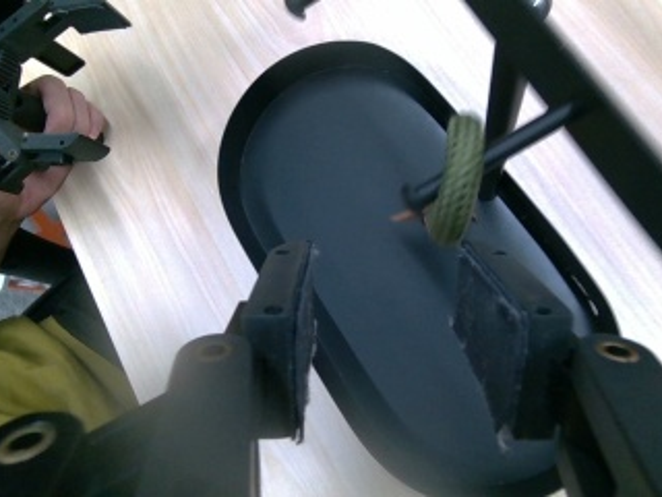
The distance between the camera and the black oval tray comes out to 31 cm.
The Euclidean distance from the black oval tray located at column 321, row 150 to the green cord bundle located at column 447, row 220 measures 22 cm.
